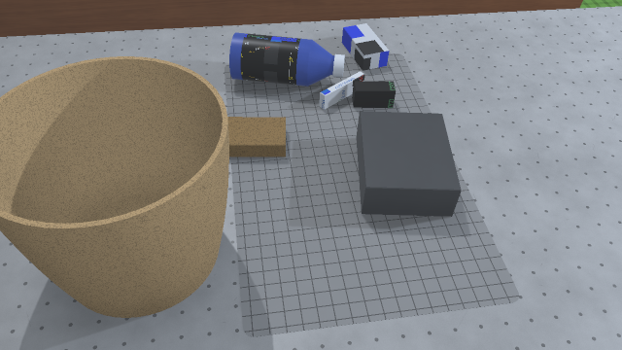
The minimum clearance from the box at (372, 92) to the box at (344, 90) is 5 mm.
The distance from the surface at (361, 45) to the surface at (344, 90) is 95 mm.
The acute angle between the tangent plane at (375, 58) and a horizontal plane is 89°.
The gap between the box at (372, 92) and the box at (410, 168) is 59 mm.
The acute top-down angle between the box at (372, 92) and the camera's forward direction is 87°.
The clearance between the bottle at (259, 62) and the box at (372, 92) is 19 mm.
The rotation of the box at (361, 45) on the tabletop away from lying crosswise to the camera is 70°.
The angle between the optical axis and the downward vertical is 43°.
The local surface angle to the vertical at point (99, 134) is 8°.
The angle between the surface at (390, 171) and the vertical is 90°.
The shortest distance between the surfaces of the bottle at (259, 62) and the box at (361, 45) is 35 mm.
